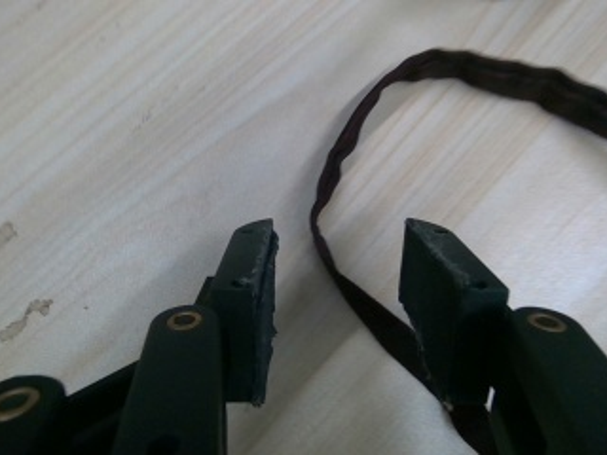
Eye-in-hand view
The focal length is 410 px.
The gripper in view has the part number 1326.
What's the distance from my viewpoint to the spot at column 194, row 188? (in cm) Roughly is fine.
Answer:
13
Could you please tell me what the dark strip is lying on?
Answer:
The dark strip is lying on a pale wood-grain surface.
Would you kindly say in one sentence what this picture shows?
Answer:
It shows a robot gripper's open jaws over a light wood-grain surface with a dark, curving strip lying on it.
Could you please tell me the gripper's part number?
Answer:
Part number 1326.
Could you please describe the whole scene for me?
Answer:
A dark, narrow strip of what looks like fabric curves across a pale surface with a wood-grain pattern. Two dark gripper fingers reach in from the bottom of the view, with the strip passing between them. There are a few brownish marks on the surface at the left.
